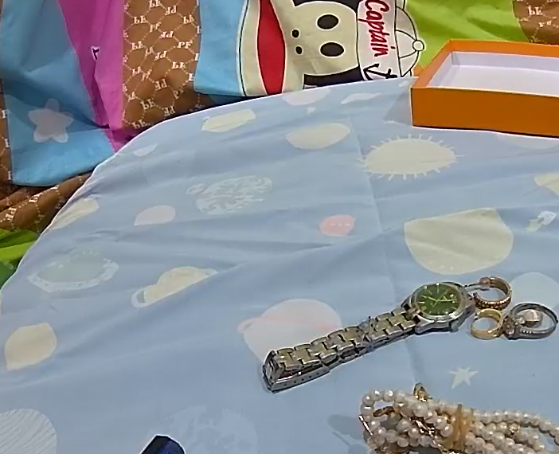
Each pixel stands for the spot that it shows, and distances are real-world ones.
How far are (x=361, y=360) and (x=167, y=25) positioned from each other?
555 mm

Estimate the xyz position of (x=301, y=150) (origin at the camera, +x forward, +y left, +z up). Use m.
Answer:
(0.360, -0.015, 0.056)

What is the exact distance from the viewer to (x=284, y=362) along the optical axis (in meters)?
0.18

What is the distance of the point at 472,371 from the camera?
0.535 ft

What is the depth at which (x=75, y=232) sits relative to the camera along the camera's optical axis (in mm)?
330

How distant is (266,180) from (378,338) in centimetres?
17.0

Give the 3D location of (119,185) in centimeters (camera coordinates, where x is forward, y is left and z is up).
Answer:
(38.1, 13.0, 3.6)

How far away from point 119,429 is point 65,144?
51.2 centimetres

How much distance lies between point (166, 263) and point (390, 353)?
14.2 cm

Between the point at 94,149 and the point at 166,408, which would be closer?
the point at 166,408

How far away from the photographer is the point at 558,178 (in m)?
0.26

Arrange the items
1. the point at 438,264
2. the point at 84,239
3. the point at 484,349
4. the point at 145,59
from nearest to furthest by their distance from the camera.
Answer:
the point at 484,349 → the point at 438,264 → the point at 84,239 → the point at 145,59

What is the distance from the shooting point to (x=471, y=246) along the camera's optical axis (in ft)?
0.73

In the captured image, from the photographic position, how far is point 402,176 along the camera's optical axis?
0.30 metres

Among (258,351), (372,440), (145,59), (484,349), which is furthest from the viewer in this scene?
(145,59)

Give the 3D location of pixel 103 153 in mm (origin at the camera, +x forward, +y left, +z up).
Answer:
(611, 233, 100)

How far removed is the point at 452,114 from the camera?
345mm

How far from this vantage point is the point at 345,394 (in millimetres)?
169

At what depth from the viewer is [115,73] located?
0.61m

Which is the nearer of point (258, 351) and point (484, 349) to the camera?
point (484, 349)

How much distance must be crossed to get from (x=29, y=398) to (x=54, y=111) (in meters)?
0.48

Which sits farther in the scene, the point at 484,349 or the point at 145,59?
the point at 145,59

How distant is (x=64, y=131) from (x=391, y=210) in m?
0.50
